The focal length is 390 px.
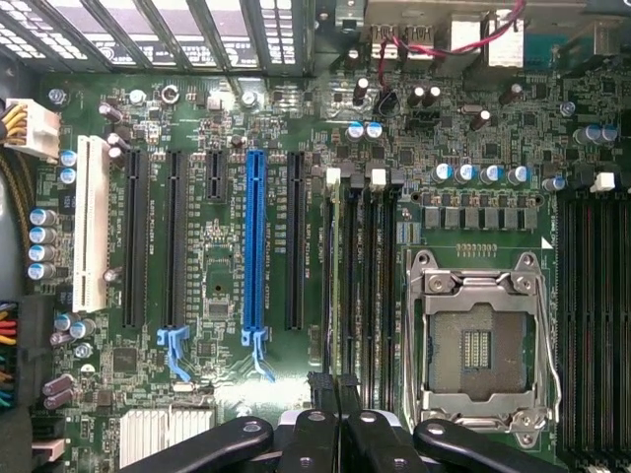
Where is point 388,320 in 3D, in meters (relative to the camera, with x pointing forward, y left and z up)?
(0.205, -0.039, -0.042)

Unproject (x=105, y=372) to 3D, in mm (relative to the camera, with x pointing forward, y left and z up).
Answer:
(202, 110, -69)

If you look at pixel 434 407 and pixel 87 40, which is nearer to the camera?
pixel 87 40

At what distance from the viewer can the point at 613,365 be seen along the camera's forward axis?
0.207 meters

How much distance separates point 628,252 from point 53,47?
0.312 m

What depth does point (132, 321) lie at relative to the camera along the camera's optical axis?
196mm

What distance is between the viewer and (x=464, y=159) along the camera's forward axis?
210 mm

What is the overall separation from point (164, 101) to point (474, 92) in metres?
0.168

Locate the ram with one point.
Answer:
(336,281)

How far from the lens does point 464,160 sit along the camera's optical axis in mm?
210

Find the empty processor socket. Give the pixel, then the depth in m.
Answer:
[480, 340], 0.204 m

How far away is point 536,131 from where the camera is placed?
0.693 ft

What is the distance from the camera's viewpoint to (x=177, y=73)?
0.206 meters

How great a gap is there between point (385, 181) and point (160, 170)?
0.118m

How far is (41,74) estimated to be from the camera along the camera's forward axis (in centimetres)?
20.5

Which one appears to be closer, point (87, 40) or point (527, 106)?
point (87, 40)

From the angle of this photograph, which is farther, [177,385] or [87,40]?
[177,385]

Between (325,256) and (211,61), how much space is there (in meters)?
0.116

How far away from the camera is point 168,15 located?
0.157 m
